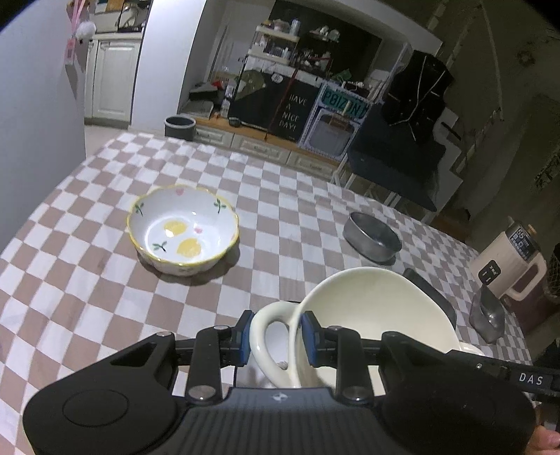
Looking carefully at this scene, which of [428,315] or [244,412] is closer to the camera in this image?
[244,412]

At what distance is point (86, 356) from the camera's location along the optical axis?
0.201 meters

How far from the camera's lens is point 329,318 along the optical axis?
18.8cm

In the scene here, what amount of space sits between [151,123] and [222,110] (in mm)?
611

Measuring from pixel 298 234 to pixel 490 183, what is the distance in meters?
2.953

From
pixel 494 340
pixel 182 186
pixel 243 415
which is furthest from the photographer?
pixel 494 340

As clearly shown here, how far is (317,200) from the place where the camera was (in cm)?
53.9

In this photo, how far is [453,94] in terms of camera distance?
1.458 meters

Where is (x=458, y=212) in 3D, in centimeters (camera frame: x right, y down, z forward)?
(214.4, -51.8, 257.4)

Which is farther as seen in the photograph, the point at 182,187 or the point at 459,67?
the point at 459,67

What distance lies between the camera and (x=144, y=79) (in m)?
1.515

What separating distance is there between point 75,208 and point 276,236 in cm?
33.4

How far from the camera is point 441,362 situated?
0.070m

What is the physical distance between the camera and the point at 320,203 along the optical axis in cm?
53.3

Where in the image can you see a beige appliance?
[518, 259]

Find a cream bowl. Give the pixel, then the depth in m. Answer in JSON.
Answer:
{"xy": [371, 308], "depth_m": 0.208}

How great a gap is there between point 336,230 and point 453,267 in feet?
1.216

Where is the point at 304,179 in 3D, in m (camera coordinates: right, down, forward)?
(0.057, -0.173, 0.580)

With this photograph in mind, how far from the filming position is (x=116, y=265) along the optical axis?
285 mm
